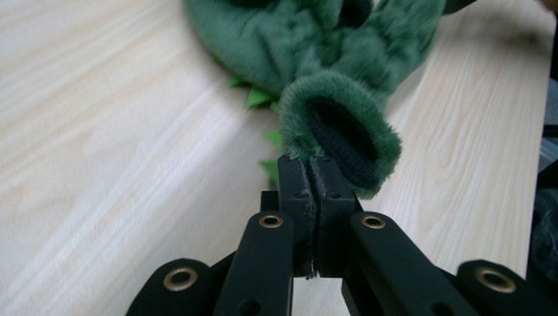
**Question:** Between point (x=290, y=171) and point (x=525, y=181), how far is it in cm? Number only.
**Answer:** 21

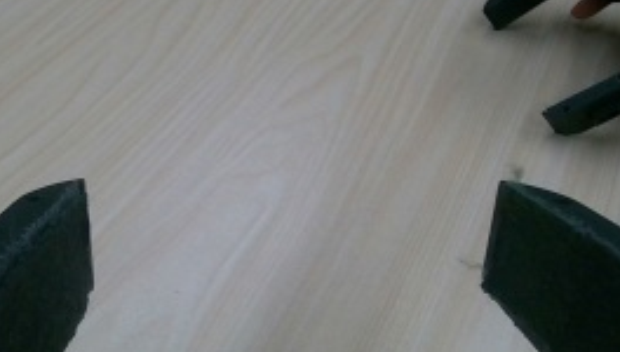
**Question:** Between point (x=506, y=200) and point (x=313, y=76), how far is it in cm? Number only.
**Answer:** 23

